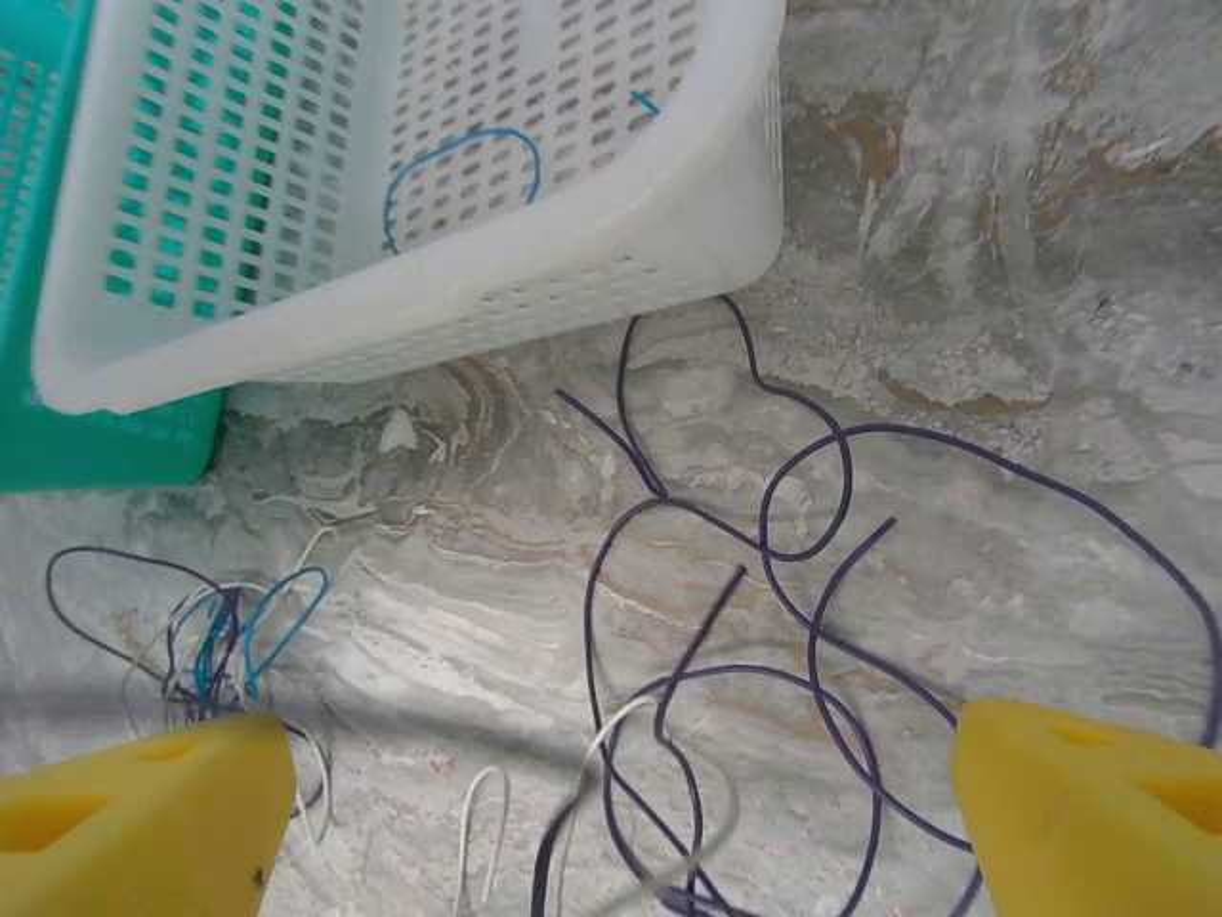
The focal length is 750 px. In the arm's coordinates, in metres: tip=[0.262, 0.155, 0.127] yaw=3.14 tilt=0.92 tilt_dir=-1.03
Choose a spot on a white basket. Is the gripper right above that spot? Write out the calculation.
White basket: at (745, 174)
Going straight down, the gripper lands at: (876, 714)
Offset right in the picture ≈ 0.003 m
Offset up in the picture ≈ 0.118 m
Picture right, in the arm's axes = (cos(yaw), sin(yaw)) = (cos(3.14), sin(3.14)) = (-1.000, 0.002)
Picture up, in the arm's axes = (-sin(yaw), cos(yaw)) = (-0.002, -1.000)
Move = offset right × picture right + offset up × picture up = 0.003 × (-1.000, 0.002) + 0.118 × (-0.002, -1.000) = (-0.003, -0.118) m
Target = tip + move = (0.262, 0.155) + (-0.003, -0.118) = (0.259, 0.037) m
Distance to move = √((-0.003)² + (-0.118)²) = 0.118 m
Lined up (within 0.02 m)? 0.118 ≥ 0.02, so no
